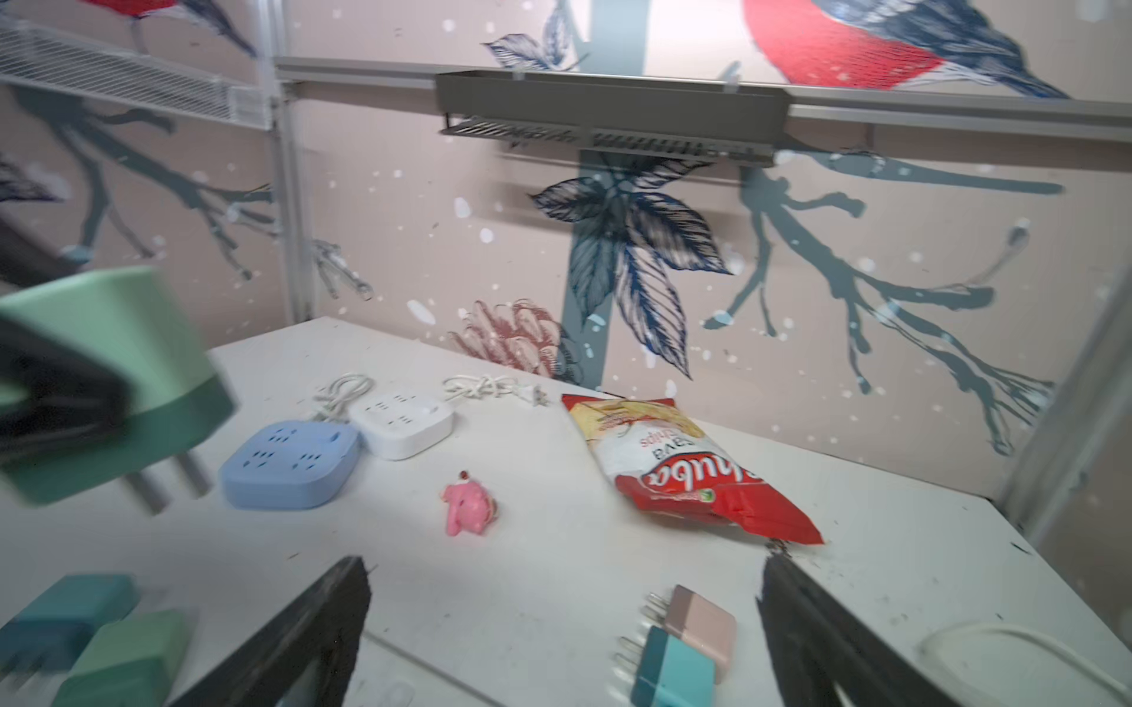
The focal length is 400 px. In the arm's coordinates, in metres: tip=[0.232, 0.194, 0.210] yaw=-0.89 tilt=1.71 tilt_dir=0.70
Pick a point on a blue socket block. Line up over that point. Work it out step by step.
Blue socket block: pixel (290, 461)
Going straight down, the gripper lands: below the picture
Offset right in the picture ≈ -0.239 m
Offset up in the picture ≈ 0.249 m
Picture right, in the arm's axes = (cos(yaw), sin(yaw)) = (cos(-0.89), sin(-0.89)) = (0.629, -0.777)
Picture up, in the arm's axes = (-sin(yaw), cos(yaw)) = (0.777, 0.629)
Move = offset right × picture right + offset up × picture up = -0.239 × (0.629, -0.777) + 0.249 × (0.777, 0.629) = (0.043, 0.342) m
New position = tip + move = (0.232, 0.194) + (0.043, 0.342) = (0.275, 0.536) m
Distance to move = √(0.043² + 0.342²) = 0.345 m
Lined up before the move (within 0.02 m)? 0.345 ≥ 0.02, so no
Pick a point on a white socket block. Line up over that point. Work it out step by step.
White socket block: pixel (402, 425)
Going straight down, the gripper lands: below the picture
Offset right in the picture ≈ -0.163 m
Offset up in the picture ≈ 0.323 m
Picture right, in the arm's axes = (cos(yaw), sin(yaw)) = (cos(-0.89), sin(-0.89)) = (0.629, -0.777)
Picture up, in the arm's axes = (-sin(yaw), cos(yaw)) = (0.777, 0.629)
Move = offset right × picture right + offset up × picture up = -0.163 × (0.629, -0.777) + 0.323 × (0.777, 0.629) = (0.148, 0.330) m
New position = tip + move = (0.232, 0.194) + (0.148, 0.330) = (0.380, 0.524) m
Distance to move = √(0.148² + 0.330²) = 0.362 m
Lined up before the move (within 0.02 m)? 0.362 ≥ 0.02, so no
